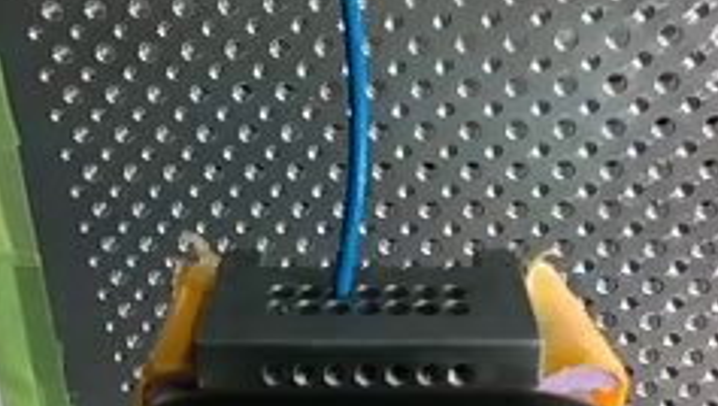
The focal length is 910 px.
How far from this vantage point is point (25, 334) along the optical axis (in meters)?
0.493

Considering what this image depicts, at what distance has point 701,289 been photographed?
42.3 centimetres

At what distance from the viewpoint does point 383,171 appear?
1.365ft

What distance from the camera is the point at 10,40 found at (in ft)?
1.333

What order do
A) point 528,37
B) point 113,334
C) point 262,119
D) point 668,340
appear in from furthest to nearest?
1. point 113,334
2. point 668,340
3. point 262,119
4. point 528,37

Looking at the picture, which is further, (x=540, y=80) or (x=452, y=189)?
(x=452, y=189)

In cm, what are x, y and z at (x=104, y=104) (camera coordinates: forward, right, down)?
(41.6, -11.7, -4.5)

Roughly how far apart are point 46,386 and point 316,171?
214mm

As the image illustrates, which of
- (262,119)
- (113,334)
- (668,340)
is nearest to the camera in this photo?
(262,119)

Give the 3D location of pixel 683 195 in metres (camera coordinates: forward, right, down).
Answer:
(0.400, 0.141, -0.003)

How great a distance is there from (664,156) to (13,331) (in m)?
0.344

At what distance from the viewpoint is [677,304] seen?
430 mm

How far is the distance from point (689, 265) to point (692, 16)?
0.116 m

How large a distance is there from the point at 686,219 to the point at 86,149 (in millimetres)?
276

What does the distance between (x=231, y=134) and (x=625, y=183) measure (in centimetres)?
17.6

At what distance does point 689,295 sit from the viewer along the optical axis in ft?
1.384

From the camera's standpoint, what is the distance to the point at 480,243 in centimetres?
42.7

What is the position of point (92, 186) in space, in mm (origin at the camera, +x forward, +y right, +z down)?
(439, -129, -8)

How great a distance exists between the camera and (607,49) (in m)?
0.370

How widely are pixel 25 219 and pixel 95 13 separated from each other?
0.392 ft

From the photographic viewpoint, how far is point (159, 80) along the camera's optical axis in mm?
406

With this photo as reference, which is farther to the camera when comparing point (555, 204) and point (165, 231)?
point (165, 231)

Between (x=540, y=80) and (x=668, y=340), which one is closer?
(x=540, y=80)
